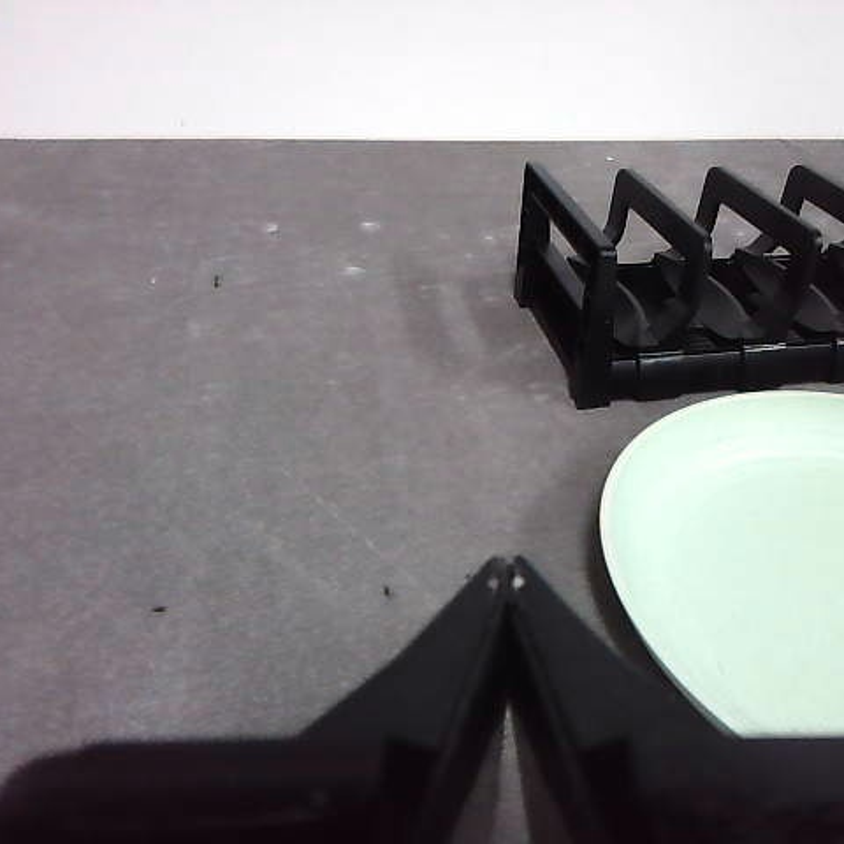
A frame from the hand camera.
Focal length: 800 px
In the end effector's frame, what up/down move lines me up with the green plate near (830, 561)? down: 78mm
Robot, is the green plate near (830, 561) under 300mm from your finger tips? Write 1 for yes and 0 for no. 1
